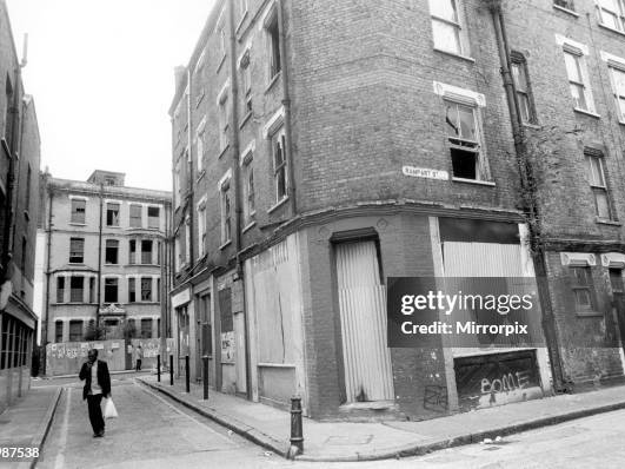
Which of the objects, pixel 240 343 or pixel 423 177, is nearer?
pixel 423 177

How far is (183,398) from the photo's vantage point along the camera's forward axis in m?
14.7

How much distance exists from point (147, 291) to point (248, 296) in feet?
111

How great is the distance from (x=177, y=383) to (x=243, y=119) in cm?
1111

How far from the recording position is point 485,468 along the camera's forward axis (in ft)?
19.9

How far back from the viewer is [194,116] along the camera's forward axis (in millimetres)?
21717

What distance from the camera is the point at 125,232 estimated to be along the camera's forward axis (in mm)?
45132

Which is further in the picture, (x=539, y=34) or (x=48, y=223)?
(x=48, y=223)

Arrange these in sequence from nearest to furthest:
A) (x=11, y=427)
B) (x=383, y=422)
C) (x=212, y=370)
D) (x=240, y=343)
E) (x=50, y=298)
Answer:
1. (x=383, y=422)
2. (x=11, y=427)
3. (x=240, y=343)
4. (x=212, y=370)
5. (x=50, y=298)

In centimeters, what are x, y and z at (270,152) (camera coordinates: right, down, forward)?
(-114, -221, 1345)

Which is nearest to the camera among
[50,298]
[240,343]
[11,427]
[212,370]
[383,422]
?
[383,422]

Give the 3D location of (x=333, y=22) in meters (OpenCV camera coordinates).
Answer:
(0.50, -4.92, 11.57)

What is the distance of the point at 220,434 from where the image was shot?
9.57 m

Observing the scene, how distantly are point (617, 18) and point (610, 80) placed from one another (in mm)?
3011

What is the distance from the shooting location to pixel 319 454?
23.8 ft

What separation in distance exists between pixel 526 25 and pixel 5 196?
15.5 metres

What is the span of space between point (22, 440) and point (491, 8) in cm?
1495

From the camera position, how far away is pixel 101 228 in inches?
1741

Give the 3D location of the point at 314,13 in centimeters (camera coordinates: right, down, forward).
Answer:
(6, -525, 1182)

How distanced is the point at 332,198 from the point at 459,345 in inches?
160

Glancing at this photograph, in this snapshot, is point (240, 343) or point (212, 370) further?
point (212, 370)

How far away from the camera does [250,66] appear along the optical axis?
15135 millimetres

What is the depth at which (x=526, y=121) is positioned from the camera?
13431 mm
